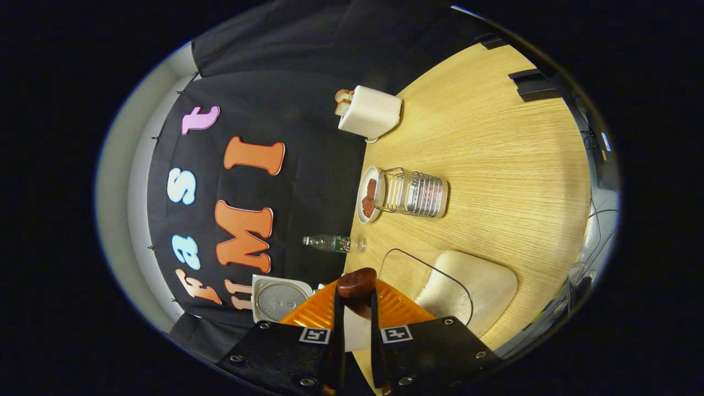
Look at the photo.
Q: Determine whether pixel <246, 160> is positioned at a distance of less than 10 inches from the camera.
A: No
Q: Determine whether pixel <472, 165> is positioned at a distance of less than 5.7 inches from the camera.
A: No
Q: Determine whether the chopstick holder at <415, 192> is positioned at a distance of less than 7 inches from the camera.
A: No
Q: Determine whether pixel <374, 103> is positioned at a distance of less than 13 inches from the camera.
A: No
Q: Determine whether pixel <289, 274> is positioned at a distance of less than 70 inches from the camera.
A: Yes
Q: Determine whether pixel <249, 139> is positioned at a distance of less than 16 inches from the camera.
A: No
